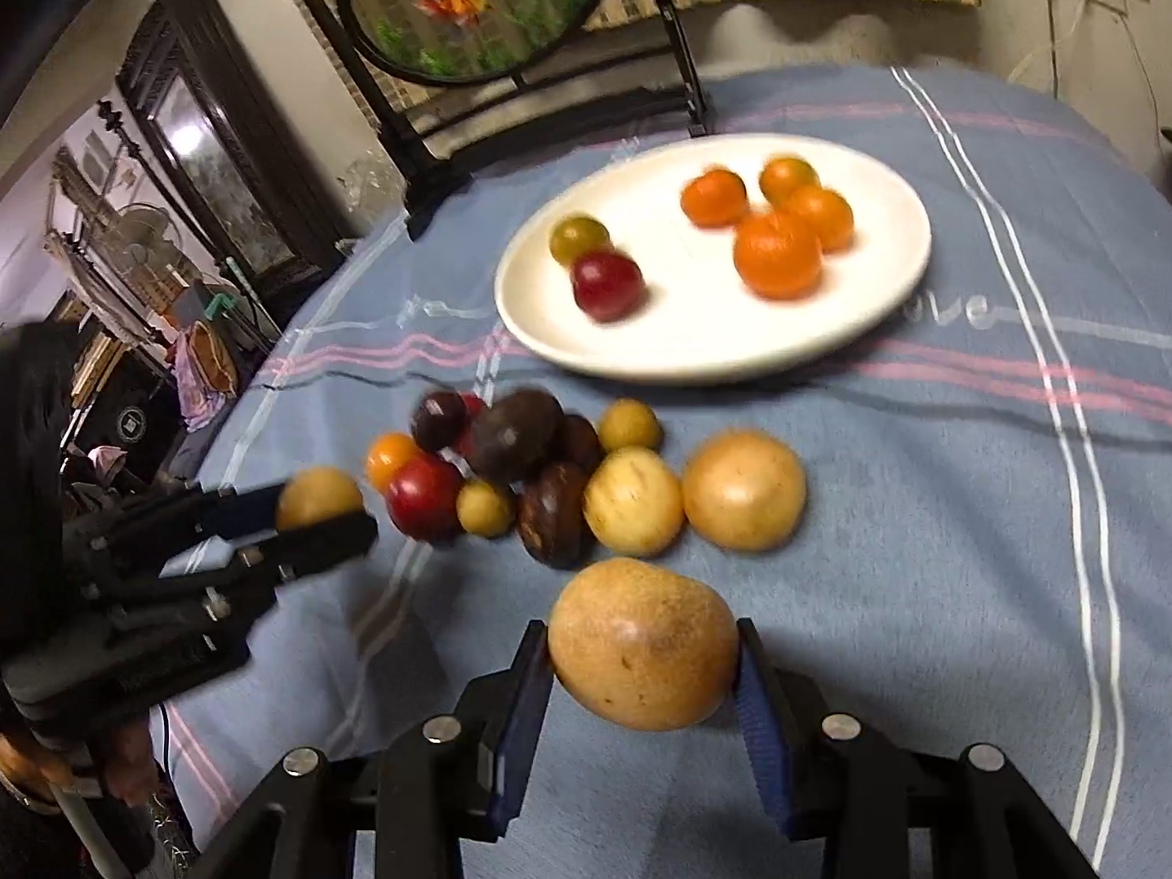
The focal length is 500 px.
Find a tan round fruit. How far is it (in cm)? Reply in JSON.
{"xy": [643, 641], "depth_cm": 9.7}
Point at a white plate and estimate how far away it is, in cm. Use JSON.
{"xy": [702, 328], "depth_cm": 24.3}
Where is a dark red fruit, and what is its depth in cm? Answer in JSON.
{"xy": [607, 280], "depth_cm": 24.0}
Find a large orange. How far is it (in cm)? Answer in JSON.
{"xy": [774, 247], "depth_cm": 21.1}
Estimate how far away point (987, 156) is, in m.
0.24
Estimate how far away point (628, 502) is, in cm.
17.8
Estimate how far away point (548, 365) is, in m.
0.27
